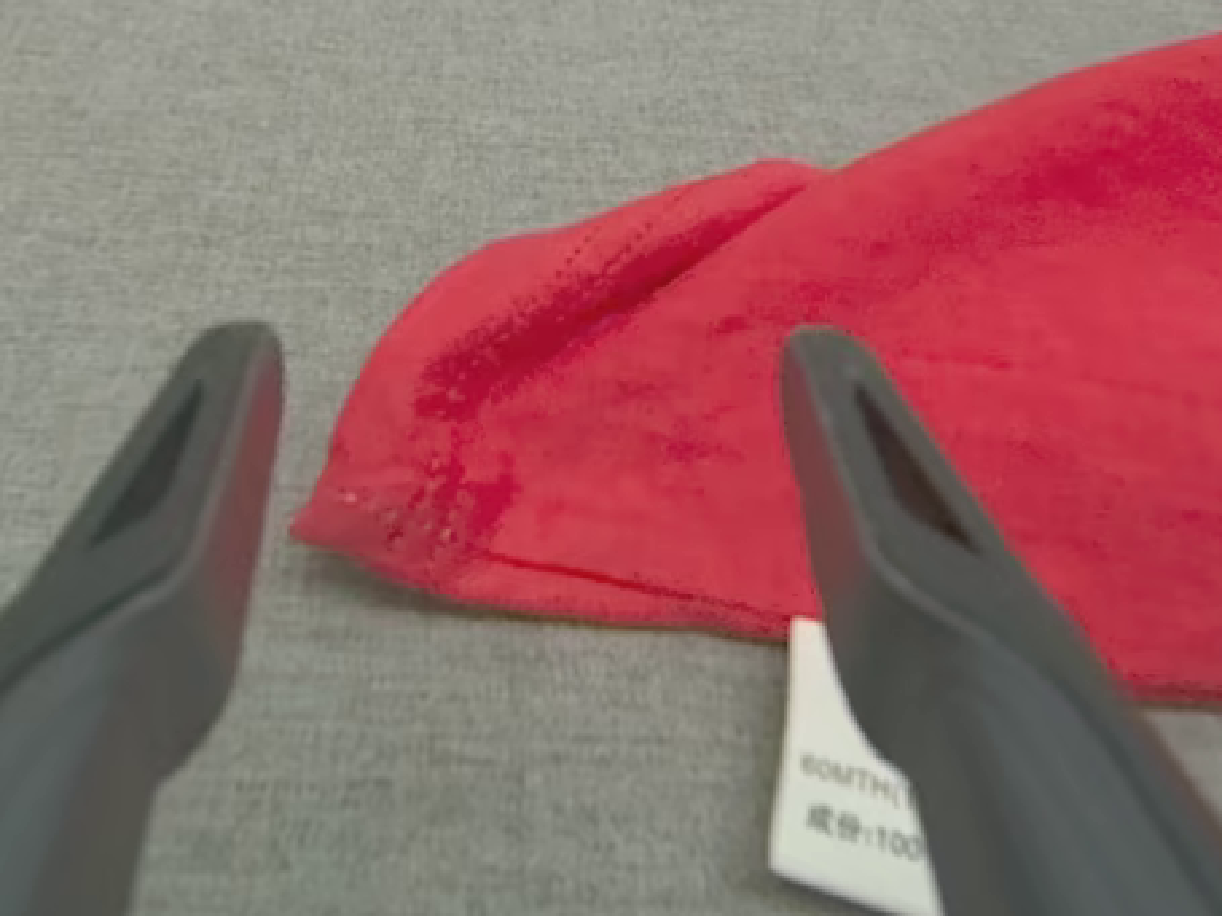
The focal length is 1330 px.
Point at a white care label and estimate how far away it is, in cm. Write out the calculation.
Location: (844, 834)
Edge pixels: (790, 626), (859, 905)
Size in pixels = √((859 - 790)² + (905 - 626)²) = 287 px
True size ≈ 3.1 cm
Depth = focal length · true size / size in pixels = 1330 · 3.1 / 287 = 14.4 cm
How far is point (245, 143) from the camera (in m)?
0.23
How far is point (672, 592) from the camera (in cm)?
15.9
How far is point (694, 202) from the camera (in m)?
0.18
